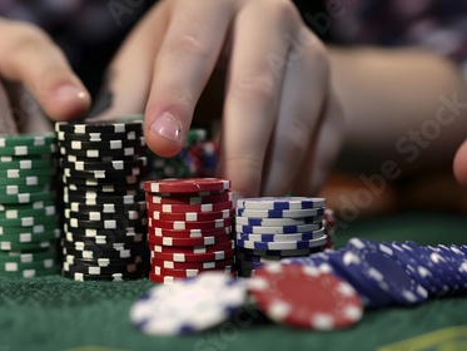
<question>Can you estimate how long the red poker chip near <304, 297> is?
A) 4 centimetres
B) 9 centimetres</question>
<answer>A</answer>
<question>What is the depth value of the green poker chip near <16, 198>?
A) 105 centimetres
B) 51 centimetres</question>
<answer>B</answer>
<question>What is the length of the blue poker chip near <279, 213> at its widest or tallest, whichever is longer?
A) 1 centimetre
B) 4 centimetres
C) 2 centimetres
D) 7 centimetres</question>
<answer>B</answer>
<question>How long does the scattered poker chip near <188, 305> measure from end to end?
A) 8 centimetres
B) 4 centimetres</question>
<answer>B</answer>
<question>Roughly how long would you say the black poker chip near <100, 127> is?
A) 4 centimetres
B) 2 centimetres</question>
<answer>A</answer>
